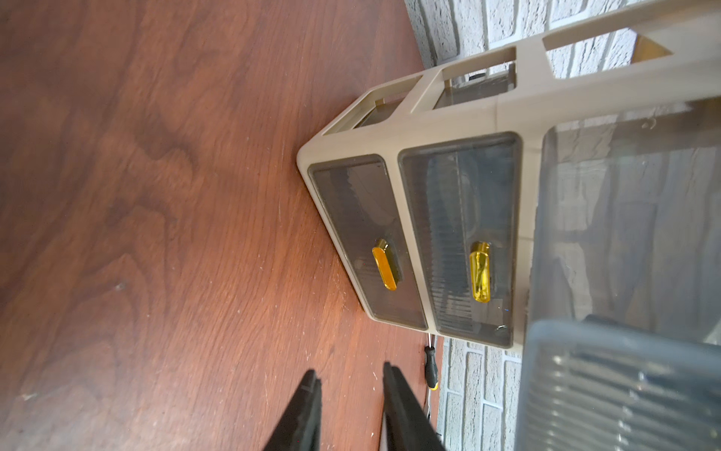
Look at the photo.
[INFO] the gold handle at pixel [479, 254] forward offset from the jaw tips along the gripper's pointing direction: 8.2 cm
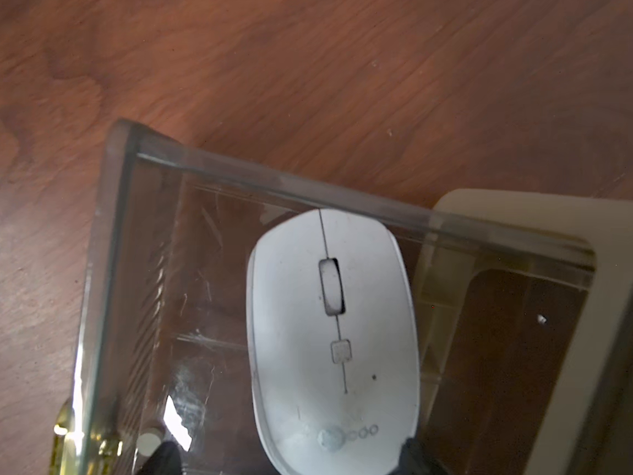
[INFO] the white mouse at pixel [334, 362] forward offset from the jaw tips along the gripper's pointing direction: 2.1 cm
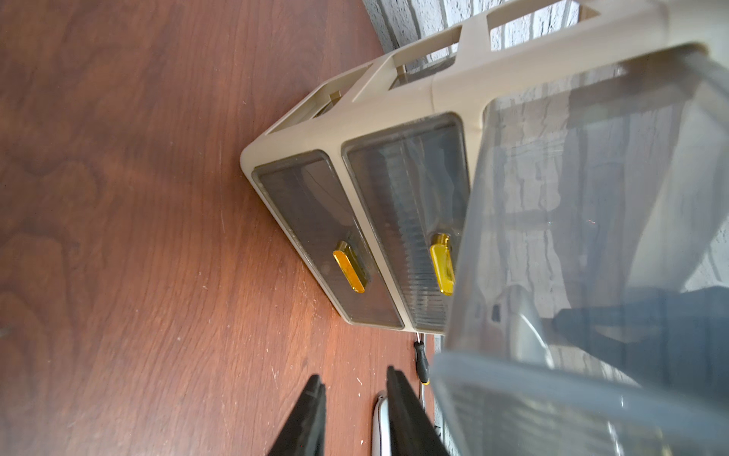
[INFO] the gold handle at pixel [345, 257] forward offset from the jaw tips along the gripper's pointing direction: 10.5 cm
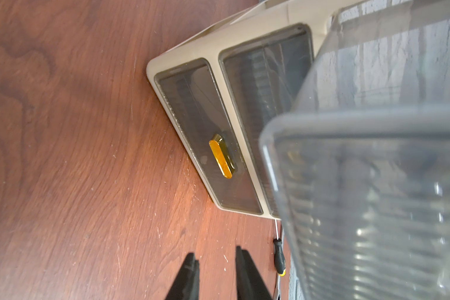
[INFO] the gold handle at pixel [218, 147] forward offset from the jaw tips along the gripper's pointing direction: 11.2 cm
